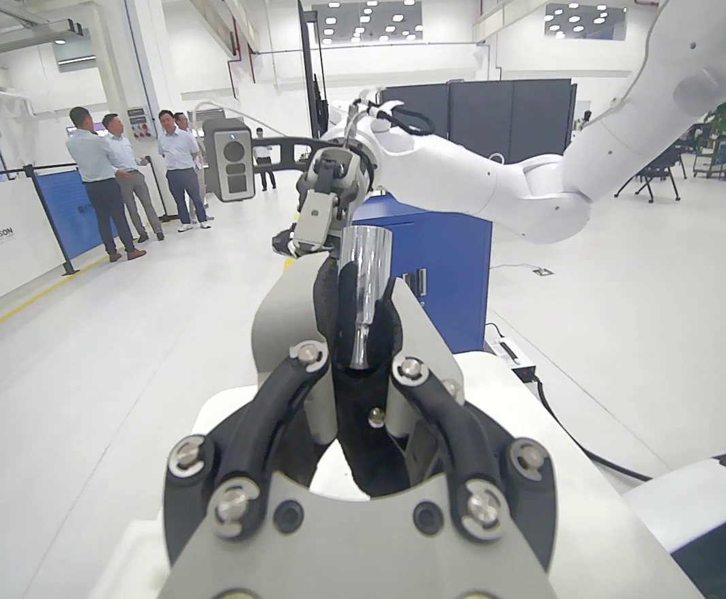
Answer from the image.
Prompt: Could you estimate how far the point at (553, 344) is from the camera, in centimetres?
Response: 174.5 centimetres

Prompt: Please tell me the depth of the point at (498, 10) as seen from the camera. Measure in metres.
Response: 5.737 metres

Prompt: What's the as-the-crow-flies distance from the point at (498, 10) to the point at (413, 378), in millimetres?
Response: 8310 millimetres

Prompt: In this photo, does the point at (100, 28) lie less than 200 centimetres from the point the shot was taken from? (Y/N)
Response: N

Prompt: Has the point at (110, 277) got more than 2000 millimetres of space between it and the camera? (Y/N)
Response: Y

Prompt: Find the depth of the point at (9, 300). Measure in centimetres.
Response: 277.5 centimetres

